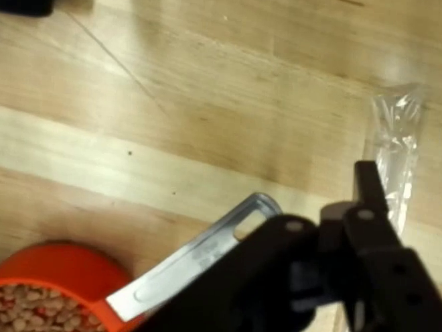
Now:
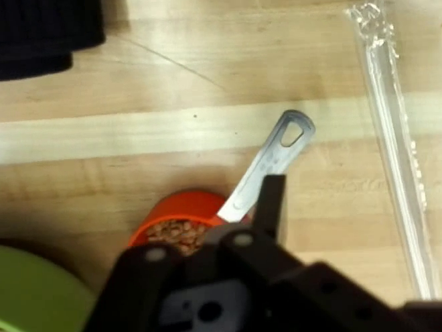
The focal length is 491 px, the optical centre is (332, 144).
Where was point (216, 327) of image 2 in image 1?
on the gripper
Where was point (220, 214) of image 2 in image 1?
[111, 300]
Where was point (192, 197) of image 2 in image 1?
[78, 257]
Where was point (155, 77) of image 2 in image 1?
[97, 85]
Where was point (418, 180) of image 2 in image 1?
hidden
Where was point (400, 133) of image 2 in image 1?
hidden
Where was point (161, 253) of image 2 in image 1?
on the gripper
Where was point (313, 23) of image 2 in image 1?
[327, 96]
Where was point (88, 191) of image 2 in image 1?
out of view
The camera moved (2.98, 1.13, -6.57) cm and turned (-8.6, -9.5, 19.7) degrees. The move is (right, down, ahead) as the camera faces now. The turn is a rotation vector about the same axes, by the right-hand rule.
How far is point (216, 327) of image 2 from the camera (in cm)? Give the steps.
In image 1: it moves with the camera, so can't triangulate
Depth by eye ≈ 11.5 cm
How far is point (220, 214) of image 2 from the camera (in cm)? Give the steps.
In image 1: (111, 300)
Lens distortion: small
With the camera's turn undone = (111, 300) rotated by (8.6, 9.5, -19.7) degrees = (255, 263)
Disparity in y = 263 − 214 = 49 px
Pixels from centre = 263 − 144 = 119 px
Depth = (focal length × move down − pixels from centre × move ahead) / disparity = (491 × 1.13 − 119 × (-6.57)) / 49 = (554.83 − (-781.83)) / 49 = 1336.66 / 49 = 27.3 cm
